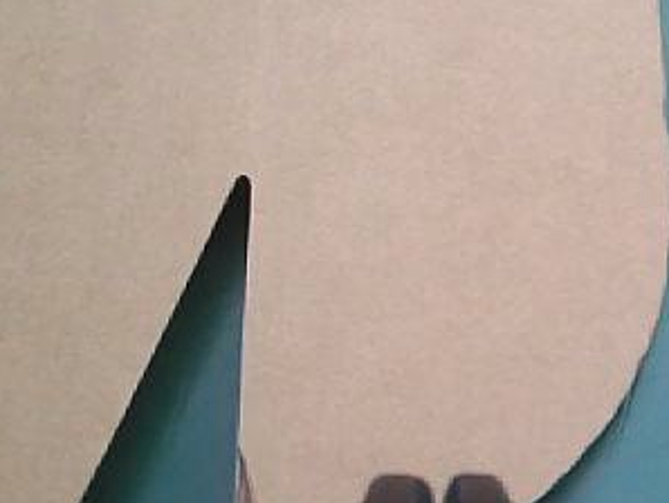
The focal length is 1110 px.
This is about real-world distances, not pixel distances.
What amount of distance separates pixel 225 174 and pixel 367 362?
0.06 meters

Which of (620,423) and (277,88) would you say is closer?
(620,423)

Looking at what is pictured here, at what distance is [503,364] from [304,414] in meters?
0.04

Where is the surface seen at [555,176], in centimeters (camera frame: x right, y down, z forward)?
(5.2, -1.8, 25.8)

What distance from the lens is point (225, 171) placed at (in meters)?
0.27

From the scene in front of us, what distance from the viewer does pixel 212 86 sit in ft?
0.92

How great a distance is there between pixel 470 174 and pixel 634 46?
2.14 inches

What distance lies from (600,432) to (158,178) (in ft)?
0.39

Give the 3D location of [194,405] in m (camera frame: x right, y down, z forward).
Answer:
(-0.030, 0.033, 0.244)

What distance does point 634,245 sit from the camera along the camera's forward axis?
24.8cm

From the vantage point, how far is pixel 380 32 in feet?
0.93

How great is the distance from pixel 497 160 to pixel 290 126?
0.05 m

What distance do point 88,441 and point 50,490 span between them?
12 mm

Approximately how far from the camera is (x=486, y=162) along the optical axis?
262mm

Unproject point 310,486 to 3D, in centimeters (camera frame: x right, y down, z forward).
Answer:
(-0.5, 4.9, 23.1)

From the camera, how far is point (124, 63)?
11.22 inches

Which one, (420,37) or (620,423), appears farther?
(420,37)

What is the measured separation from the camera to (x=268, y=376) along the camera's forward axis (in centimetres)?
24.4

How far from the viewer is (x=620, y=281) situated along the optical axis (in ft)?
0.80

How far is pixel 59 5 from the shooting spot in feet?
0.97

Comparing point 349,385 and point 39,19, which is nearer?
point 349,385
